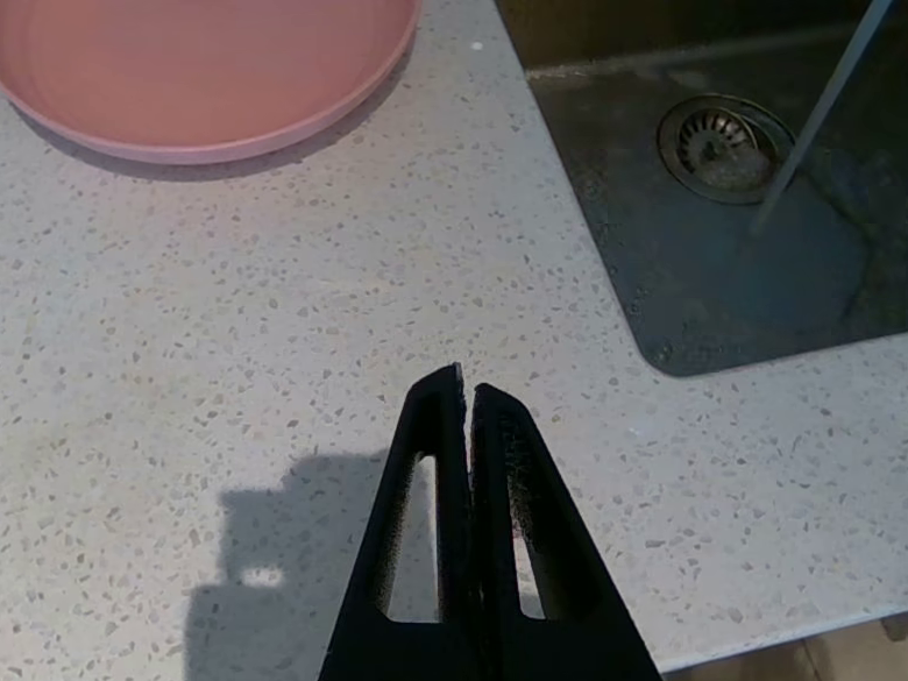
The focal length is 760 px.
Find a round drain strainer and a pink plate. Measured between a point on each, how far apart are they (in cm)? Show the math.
Round drain strainer: at (723, 141), depth ≈ 64.2 cm
Pink plate: at (164, 79), depth ≈ 34.7 cm
Gap across the image ≈ 39.9 cm
Depth gap = 64.2 − 34.7 = 29.5 cm
Distance = √(gap across the image² + depth gap²) = √(39.9² + 29.5²) = 49.6 cm
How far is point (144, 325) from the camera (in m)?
0.294
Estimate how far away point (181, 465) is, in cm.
27.2
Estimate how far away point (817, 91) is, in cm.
67.0
